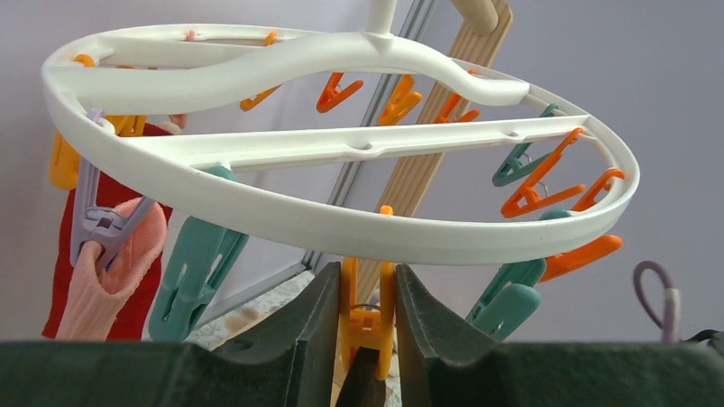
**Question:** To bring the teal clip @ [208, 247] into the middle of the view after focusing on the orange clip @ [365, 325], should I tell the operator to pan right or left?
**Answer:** left

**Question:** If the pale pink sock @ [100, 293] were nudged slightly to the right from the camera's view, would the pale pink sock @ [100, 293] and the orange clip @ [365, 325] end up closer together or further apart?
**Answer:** closer together

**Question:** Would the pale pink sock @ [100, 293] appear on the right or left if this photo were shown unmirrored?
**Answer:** left

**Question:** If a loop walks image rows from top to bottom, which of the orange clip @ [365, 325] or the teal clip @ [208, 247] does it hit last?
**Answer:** the orange clip

